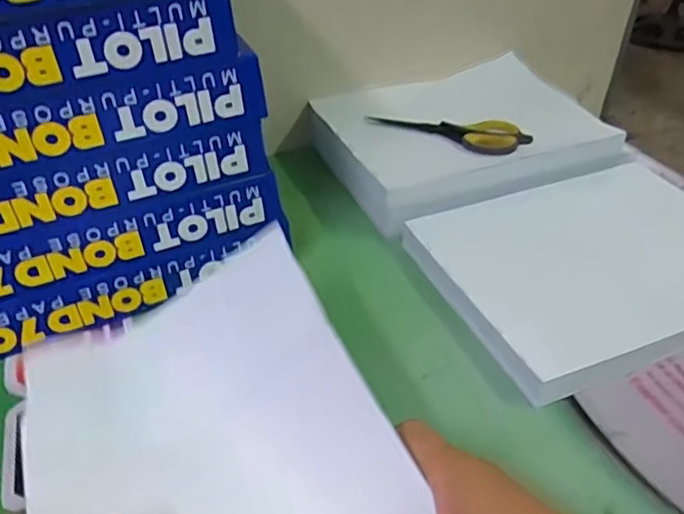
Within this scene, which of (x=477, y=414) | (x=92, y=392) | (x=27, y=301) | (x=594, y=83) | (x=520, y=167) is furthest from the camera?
(x=594, y=83)

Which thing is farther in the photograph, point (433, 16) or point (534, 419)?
point (433, 16)

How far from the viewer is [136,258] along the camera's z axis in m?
0.509

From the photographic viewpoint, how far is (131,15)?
403 millimetres

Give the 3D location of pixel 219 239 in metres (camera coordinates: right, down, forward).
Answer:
(-0.102, -0.015, 0.531)

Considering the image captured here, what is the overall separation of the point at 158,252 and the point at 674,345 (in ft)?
1.359

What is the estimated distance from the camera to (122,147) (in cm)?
45.4

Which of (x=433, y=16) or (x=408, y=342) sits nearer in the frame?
(x=408, y=342)

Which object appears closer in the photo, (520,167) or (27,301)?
(27,301)

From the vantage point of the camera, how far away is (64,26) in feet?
1.287

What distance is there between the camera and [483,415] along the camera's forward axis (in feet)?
1.455

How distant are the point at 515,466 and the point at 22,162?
38.8cm

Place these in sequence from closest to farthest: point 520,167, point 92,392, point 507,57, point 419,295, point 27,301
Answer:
point 92,392 → point 27,301 → point 419,295 → point 520,167 → point 507,57

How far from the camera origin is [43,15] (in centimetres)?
38.4

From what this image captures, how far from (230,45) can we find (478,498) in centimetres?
32.7

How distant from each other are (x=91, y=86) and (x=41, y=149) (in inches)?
2.23

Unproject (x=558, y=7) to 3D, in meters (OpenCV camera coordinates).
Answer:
(0.283, -0.326, 0.821)

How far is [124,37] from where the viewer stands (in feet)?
1.345

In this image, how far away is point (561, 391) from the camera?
45.4cm

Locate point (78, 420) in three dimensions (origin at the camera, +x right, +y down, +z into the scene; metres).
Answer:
(-0.159, 0.099, 0.387)

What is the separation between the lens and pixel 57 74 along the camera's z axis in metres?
0.408

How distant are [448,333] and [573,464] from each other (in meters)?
0.136

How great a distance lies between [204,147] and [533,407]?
0.306 meters
